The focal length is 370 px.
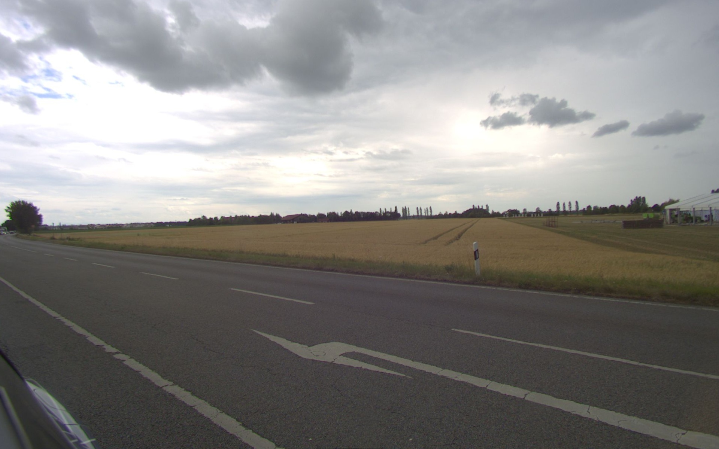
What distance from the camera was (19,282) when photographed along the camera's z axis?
11495mm

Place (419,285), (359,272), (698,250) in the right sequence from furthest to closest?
(698,250), (359,272), (419,285)

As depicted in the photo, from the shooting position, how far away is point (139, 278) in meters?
11.9

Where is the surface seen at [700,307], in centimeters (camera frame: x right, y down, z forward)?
(608, 143, 655)

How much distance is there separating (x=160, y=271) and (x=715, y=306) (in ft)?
51.4

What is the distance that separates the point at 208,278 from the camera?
11.8 m

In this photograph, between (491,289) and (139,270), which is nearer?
(491,289)

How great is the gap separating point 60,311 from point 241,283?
422cm

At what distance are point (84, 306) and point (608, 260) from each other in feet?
54.3

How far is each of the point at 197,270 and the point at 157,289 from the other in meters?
5.13

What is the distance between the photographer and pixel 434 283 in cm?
989

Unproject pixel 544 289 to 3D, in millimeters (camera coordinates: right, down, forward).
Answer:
(4336, 1460, 8495)

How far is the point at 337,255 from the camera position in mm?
19139

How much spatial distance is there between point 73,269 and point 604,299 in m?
18.4

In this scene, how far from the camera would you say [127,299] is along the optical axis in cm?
815

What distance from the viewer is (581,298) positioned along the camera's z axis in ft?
24.6

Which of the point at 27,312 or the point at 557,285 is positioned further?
the point at 557,285

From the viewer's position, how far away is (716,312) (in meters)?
6.16

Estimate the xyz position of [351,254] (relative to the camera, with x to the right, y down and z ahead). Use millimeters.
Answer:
(-139, 1607, 19603)

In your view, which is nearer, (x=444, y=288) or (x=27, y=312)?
(x=27, y=312)

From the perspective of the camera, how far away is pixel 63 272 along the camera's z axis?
47.2ft

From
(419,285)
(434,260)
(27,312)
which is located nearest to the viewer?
(27,312)

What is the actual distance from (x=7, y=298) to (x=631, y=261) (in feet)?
61.2
